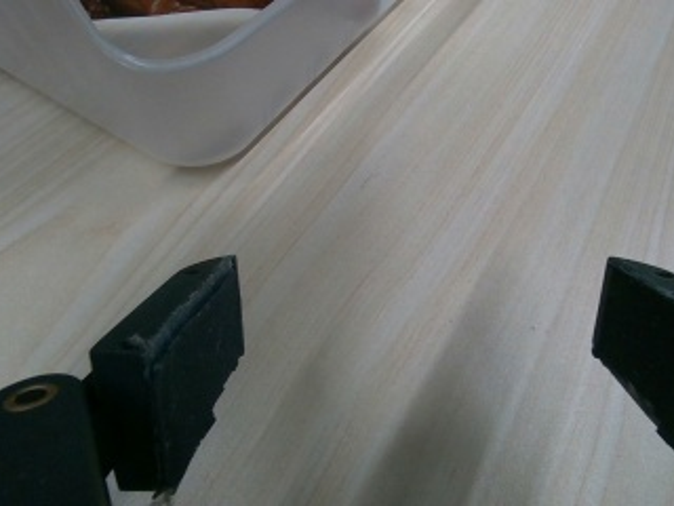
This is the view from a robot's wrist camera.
Out of the point at (119, 458) and the point at (546, 317), which one is the farther away?
The point at (546, 317).
Looking at this photo, is the point at (361, 49) or the point at (565, 222) farther from where the picture was taken?
The point at (361, 49).
Tell me how far into the scene the point at (618, 117) sits, measured from the camera. No need to be exact. Spell it out.
Eighteen centimetres.
i need the depth for the point at (272, 232)
No need to be exact. Spell it out.
Fifteen centimetres.
